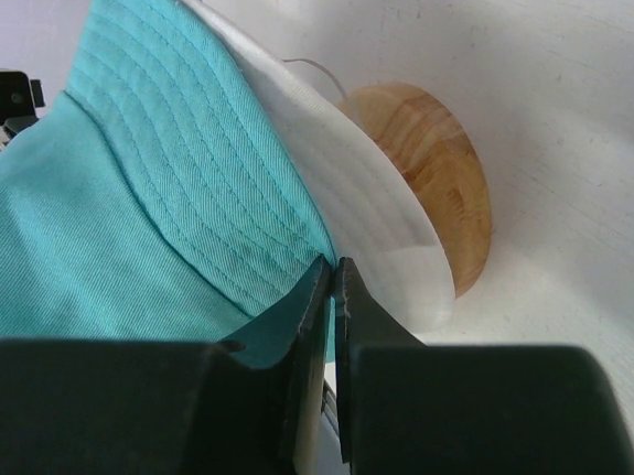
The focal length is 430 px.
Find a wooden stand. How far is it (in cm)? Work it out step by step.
Position in the image: (410, 125)
Edge pixels: (381, 85), (487, 256)
Size in pixels = sqrt((487 - 381)**2 + (256 - 85)**2) = 201 px
True size ~ 11.8 cm
Depth = focal length * true size / size in pixels = 430 * 11.8 / 201 = 25.2 cm
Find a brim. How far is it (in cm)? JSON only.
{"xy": [378, 224], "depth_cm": 16.9}
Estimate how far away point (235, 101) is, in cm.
15.4
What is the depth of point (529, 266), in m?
0.225
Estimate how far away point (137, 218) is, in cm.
17.1
